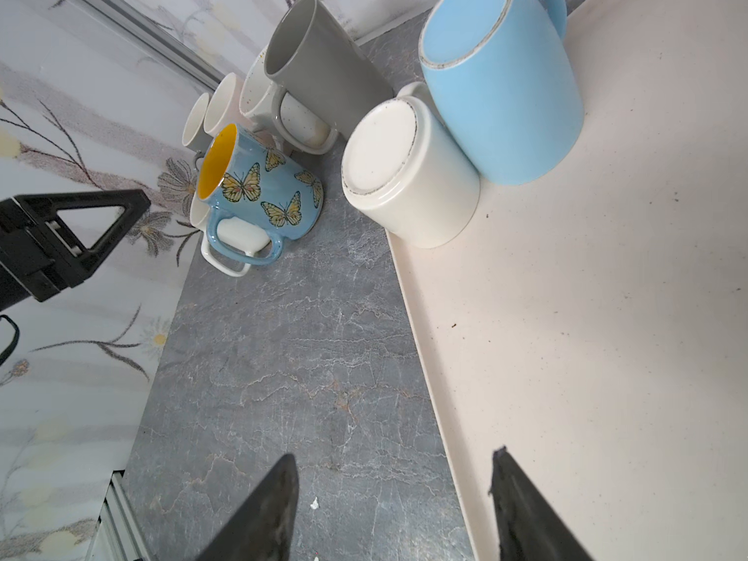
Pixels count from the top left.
gripper needs to line up with the blue butterfly mug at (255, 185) — move left or right?
=> Left.
Lateral alignment with the handle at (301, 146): which direction should the gripper move?
=> Left.
what vertical direction in the picture gets the gripper away from the blue butterfly mug, down or up?
=> Down.
